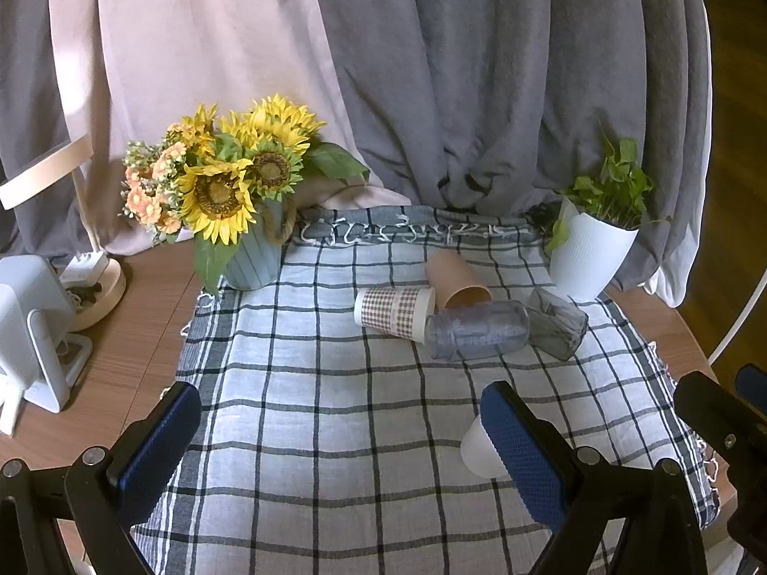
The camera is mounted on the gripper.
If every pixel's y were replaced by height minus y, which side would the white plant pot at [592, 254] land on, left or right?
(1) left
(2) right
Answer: (2) right
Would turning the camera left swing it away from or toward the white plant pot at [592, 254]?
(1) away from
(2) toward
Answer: (1) away from
